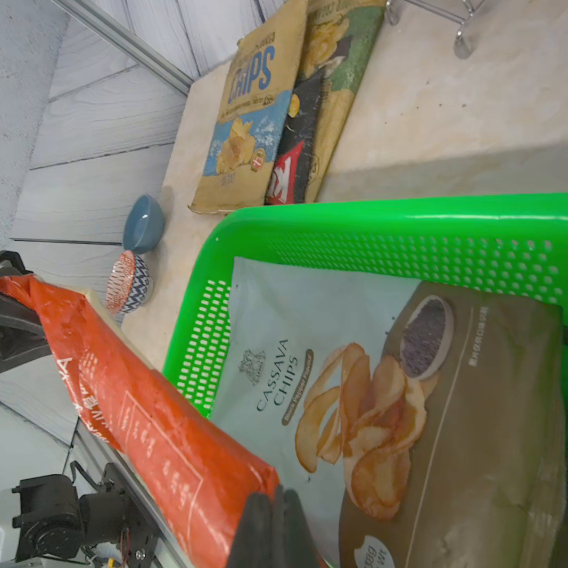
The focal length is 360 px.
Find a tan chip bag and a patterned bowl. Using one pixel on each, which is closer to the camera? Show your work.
Tan chip bag: at (263, 68), depth ~ 48.1 cm
Patterned bowl: at (135, 284), depth ~ 62.0 cm
Depths: 48.1 < 62.0
Answer: tan chip bag
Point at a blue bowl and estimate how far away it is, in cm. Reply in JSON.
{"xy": [146, 222], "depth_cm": 72.5}
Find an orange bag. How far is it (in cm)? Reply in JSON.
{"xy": [199, 470], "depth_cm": 11.8}
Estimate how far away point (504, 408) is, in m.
0.184
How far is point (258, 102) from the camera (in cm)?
48.1
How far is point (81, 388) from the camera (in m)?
0.182
